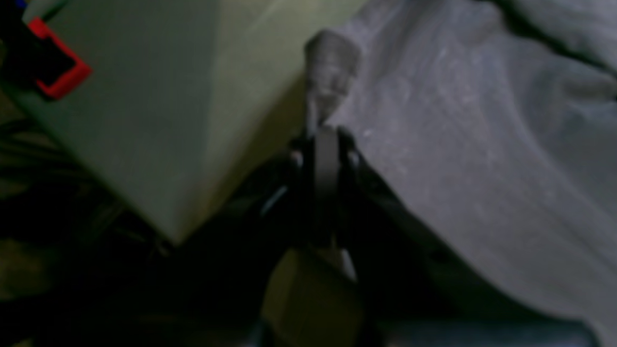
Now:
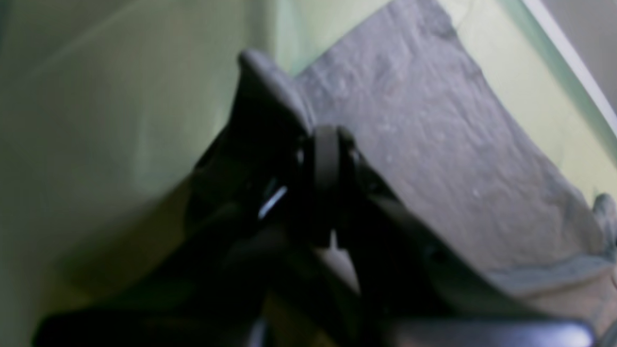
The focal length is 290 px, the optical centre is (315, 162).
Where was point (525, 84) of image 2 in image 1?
out of view
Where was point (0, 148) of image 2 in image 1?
[229, 90]
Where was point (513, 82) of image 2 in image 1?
out of view
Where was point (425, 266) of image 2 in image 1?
on the gripper
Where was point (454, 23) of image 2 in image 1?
out of view
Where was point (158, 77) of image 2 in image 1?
[344, 16]
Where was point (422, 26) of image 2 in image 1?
out of view
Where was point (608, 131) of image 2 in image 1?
out of view
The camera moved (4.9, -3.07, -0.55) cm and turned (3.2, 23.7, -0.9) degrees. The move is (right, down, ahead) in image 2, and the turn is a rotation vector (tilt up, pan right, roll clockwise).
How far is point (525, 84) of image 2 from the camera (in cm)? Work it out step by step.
Match in image 1: out of view, so can't triangulate
Depth: about 42.5 cm
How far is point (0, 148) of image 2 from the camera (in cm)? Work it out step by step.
Match in image 1: (229, 90)
Lens distortion: too large to triangulate
Depth: about 15.7 cm
